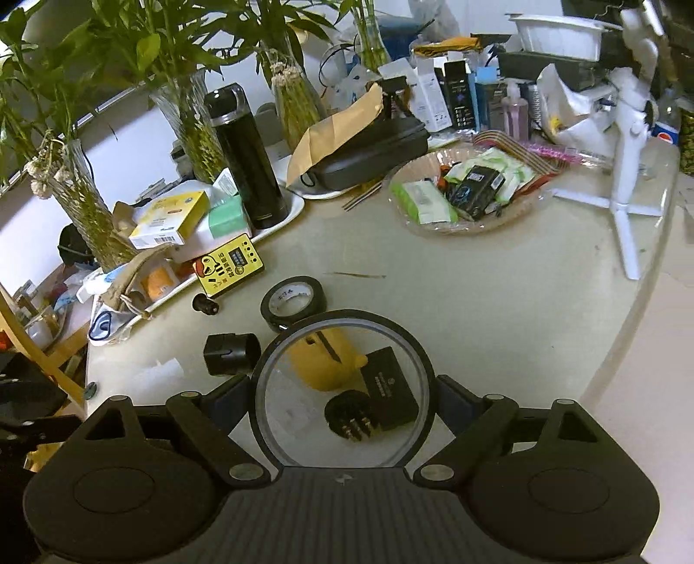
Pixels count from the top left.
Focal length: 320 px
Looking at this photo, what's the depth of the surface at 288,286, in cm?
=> About 37.1 cm.
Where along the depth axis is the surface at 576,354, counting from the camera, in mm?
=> About 234 mm.
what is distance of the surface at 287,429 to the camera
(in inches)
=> About 10.3 in.
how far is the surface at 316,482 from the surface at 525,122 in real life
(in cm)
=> About 66.9 cm.
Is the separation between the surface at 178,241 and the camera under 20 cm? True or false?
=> False.
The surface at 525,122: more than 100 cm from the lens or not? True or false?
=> False.
